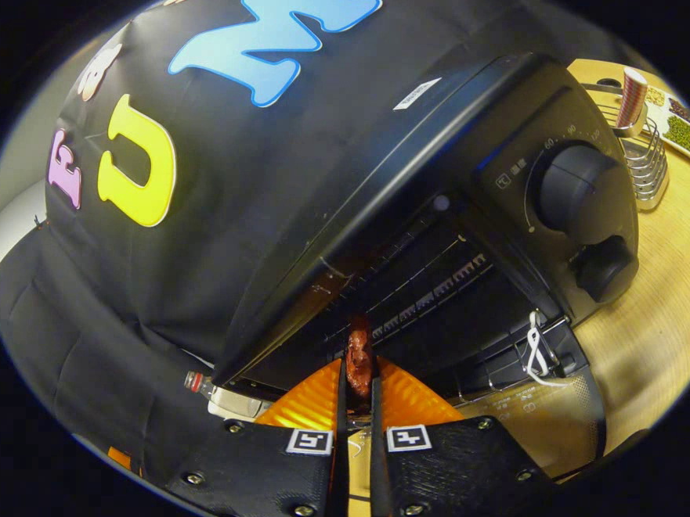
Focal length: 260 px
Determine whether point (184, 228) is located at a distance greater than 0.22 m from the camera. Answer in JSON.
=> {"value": true}
